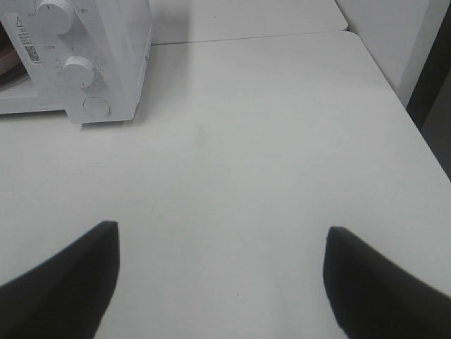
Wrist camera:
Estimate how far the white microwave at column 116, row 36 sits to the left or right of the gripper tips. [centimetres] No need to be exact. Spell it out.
Fourteen centimetres to the left
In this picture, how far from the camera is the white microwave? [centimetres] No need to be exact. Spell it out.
Forty-six centimetres
